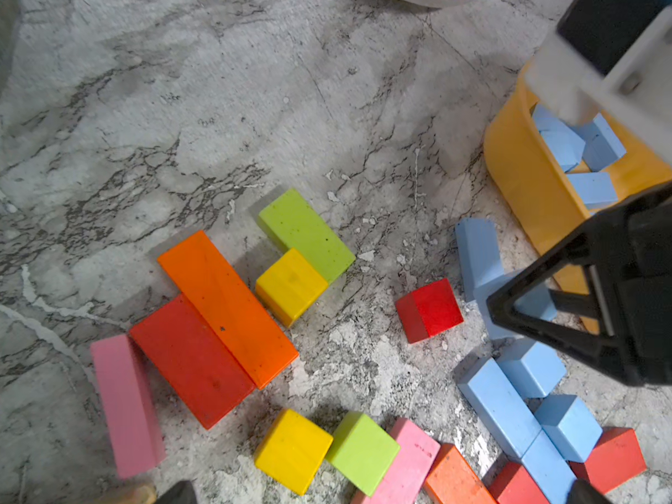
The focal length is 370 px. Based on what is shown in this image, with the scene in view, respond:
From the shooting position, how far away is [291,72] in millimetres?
285

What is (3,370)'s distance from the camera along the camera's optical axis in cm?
18.9

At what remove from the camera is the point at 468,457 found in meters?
0.228

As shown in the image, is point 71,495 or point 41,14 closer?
point 71,495

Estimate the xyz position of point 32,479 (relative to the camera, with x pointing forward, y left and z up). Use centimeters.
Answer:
(17.8, 13.9, -9.9)

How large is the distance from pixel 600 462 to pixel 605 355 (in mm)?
173

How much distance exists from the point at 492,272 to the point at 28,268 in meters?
0.275

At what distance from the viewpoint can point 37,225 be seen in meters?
0.213

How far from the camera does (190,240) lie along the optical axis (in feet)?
0.707

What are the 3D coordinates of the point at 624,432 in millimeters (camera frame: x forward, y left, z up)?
(250, -219, -128)

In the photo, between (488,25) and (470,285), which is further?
(488,25)

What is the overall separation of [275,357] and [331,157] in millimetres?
138

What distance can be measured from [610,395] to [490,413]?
0.129m

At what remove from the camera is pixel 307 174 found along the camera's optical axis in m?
0.263

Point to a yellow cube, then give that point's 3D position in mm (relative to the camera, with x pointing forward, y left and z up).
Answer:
[291,285], at (207, 23, -18)

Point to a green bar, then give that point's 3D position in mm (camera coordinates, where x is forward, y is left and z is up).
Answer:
[306, 233], at (233, 17, 10)

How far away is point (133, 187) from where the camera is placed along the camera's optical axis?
0.231 m

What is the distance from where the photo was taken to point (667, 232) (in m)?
0.104

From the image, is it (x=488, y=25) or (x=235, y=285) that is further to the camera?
(x=488, y=25)
